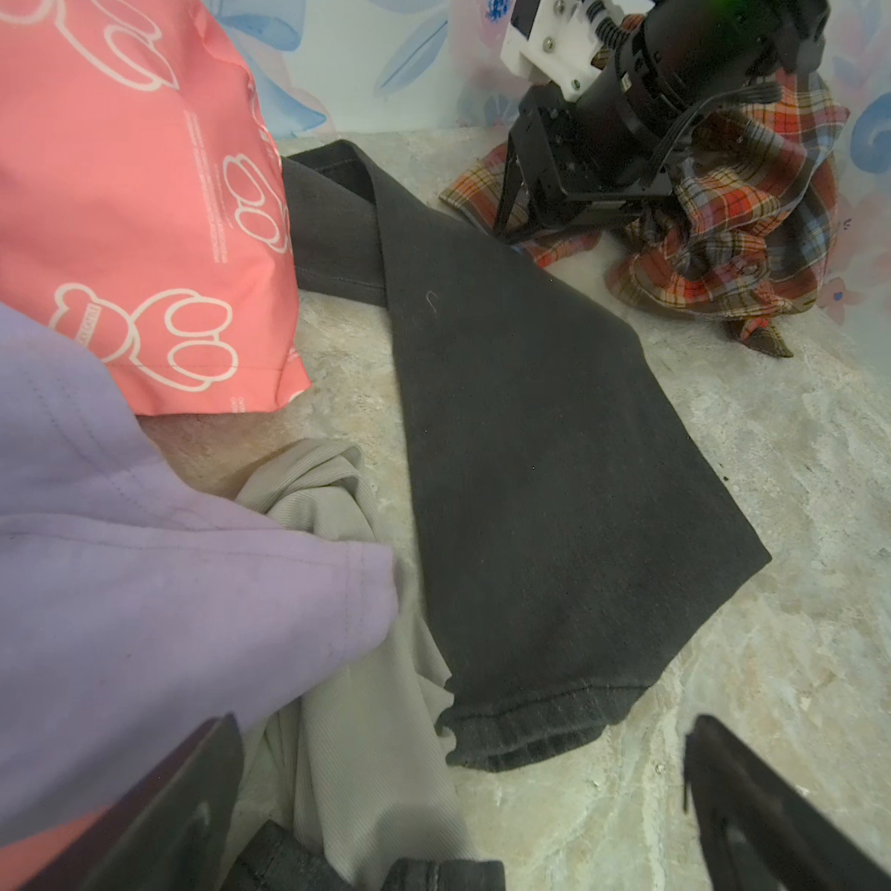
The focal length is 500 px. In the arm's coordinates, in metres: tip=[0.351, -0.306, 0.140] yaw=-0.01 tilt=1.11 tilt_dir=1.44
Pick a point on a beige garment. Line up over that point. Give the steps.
Beige garment: pixel (347, 771)
Where the gripper would land: (386, 793)
Error right in the image ≈ -0.014 m
Error up in the image ≈ 0.006 m
Image right, in the arm's axes = (cos(yaw), sin(yaw)) = (cos(-0.01), sin(-0.01)) = (1.000, -0.010)
Image up, in the arm's axes = (-sin(yaw), cos(yaw)) = (0.010, 1.000)
Move = error right × image right + error up × image up = -0.014 × (1.000, -0.010) + 0.006 × (0.010, 1.000) = (-0.014, 0.006) m
Goal = tip + move = (0.351, -0.306) + (-0.014, 0.006) = (0.337, -0.300) m
Length of the move = √((-0.014)² + 0.006²) = 0.015 m
Lined up before the move (within 0.02 m)? 0.015 < 0.02, so yes
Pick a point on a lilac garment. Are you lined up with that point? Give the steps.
Lilac garment: pixel (20, 607)
Where the gripper would land: (386, 793)
Error right in the image ≈ -0.109 m
Error up in the image ≈ 0.035 m
Image right, in the arm's axes = (cos(yaw), sin(yaw)) = (cos(-0.01), sin(-0.01)) = (1.000, -0.010)
Image up, in the arm's axes = (-sin(yaw), cos(yaw)) = (0.010, 1.000)
Move = error right × image right + error up × image up = -0.109 × (1.000, -0.010) + 0.035 × (0.010, 1.000) = (-0.109, 0.036) m
Goal = tip + move = (0.351, -0.306) + (-0.109, 0.036) = (0.242, -0.270) m
Length of the move = √((-0.109)² + 0.036²) = 0.115 m
Lined up (within 0.02 m)? 0.115 ≥ 0.02, so no
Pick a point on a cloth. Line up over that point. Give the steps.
Cloth: pixel (589, 543)
Where the gripper would land: (386, 793)
Error right in the image ≈ 0.103 m
Error up in the image ≈ 0.110 m
Image right, in the arm's axes = (cos(yaw), sin(yaw)) = (cos(-0.01), sin(-0.01)) = (1.000, -0.010)
Image up, in the arm's axes = (-sin(yaw), cos(yaw)) = (0.010, 1.000)
Move = error right × image right + error up × image up = 0.103 × (1.000, -0.010) + 0.110 × (0.010, 1.000) = (0.104, 0.109) m
Goal = tip + move = (0.351, -0.306) + (0.104, 0.109) = (0.455, -0.197) m
Length of the move = √(0.104² + 0.109²) = 0.151 m
Lined up before the move (within 0.02 m)? 0.151 ≥ 0.02, so no
